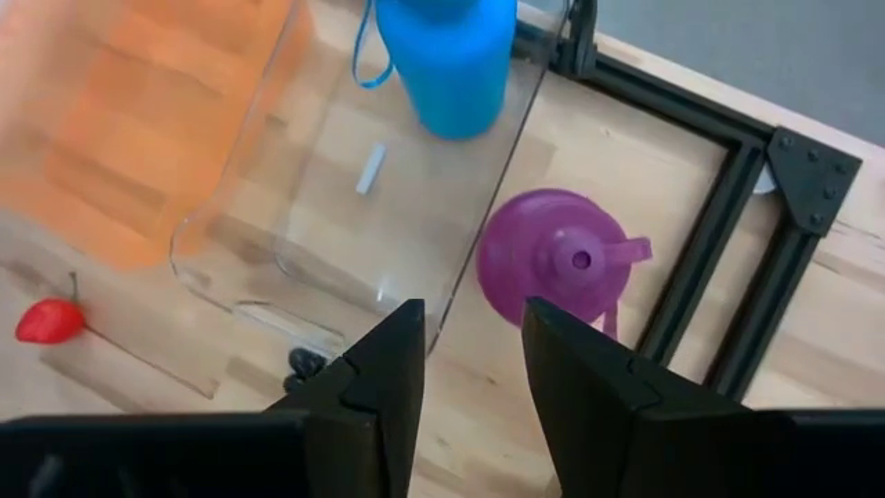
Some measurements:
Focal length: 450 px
Operator: What do the fingertips have to move, sideways, up/down and forward/back, to reach the blue bottle seen at (447,36)?
(A) left: 8 millimetres, up: 74 millimetres, forward: 142 millimetres
(B) left: 8 millimetres, down: 74 millimetres, forward: 142 millimetres
Robot: A
